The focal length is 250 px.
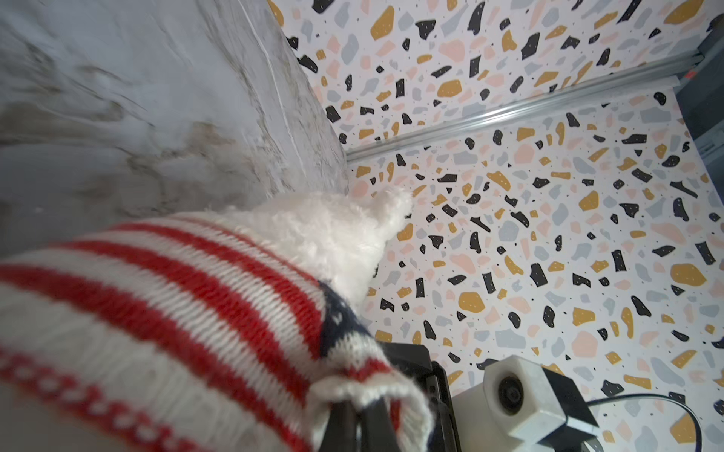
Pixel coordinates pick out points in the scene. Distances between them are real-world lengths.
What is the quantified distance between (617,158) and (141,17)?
103.1cm

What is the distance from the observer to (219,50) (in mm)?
287

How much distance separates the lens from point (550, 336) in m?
0.64

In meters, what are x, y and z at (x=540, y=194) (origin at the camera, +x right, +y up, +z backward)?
(0.525, 0.117, -0.728)

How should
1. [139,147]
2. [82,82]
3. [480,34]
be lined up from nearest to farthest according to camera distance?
[82,82], [139,147], [480,34]

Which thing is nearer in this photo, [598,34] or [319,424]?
[319,424]

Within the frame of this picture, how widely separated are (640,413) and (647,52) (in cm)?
81.8

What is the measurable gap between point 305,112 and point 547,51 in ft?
1.98

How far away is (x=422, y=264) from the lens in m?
0.74

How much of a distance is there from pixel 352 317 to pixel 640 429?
87.7 centimetres

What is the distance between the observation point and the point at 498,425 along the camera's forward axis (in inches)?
5.79

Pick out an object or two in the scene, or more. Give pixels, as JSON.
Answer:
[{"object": "sweater", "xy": [157, 293]}]

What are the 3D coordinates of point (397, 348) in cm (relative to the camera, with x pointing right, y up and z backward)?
(3.2, -8.2, -20.0)

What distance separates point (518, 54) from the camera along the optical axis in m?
0.61

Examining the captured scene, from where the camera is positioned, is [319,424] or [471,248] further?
[471,248]

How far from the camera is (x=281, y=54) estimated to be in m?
0.45

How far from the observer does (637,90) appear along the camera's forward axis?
2.383ft

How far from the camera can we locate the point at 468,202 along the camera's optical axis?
0.76 m
